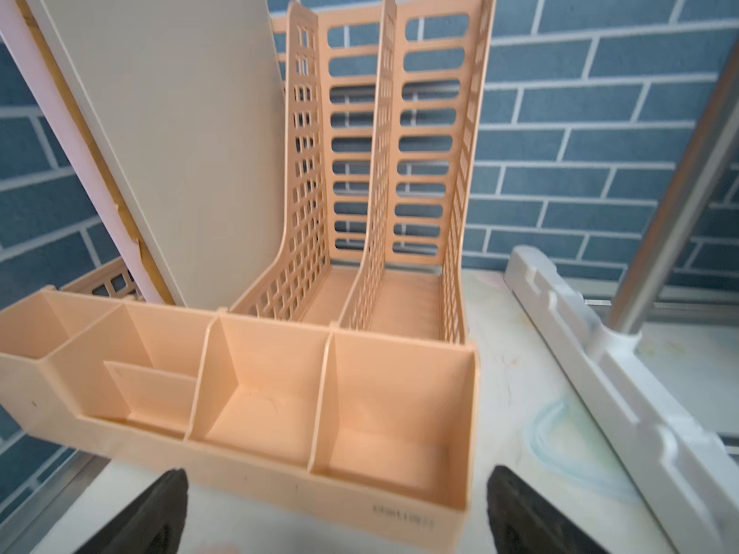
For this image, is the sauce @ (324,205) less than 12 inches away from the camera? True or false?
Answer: I don't see the sauce anywhere in the frame.
Where in the image can you see an orange organizer?
Answer: (267,473)
